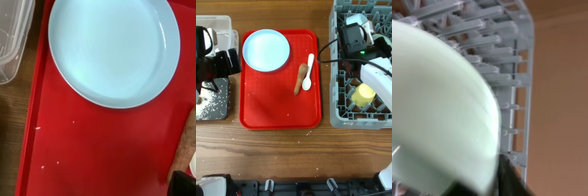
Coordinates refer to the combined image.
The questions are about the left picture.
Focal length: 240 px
The distance of the surface at (x=120, y=32) from the surface at (x=34, y=122) is about 17 centimetres.
The surface at (x=171, y=106) appears at a camera distance of 36 centimetres.
The camera is separated from the surface at (x=120, y=32) by 34 centimetres.
The range from the camera to the surface at (x=155, y=118) is 35 centimetres.
The camera's distance to the surface at (x=87, y=12) comes out to 32 centimetres.
From the viewpoint of this photo, the surface at (x=34, y=122) is 28 centimetres away.
Measured from the camera, the surface at (x=182, y=32) is 38 centimetres away.
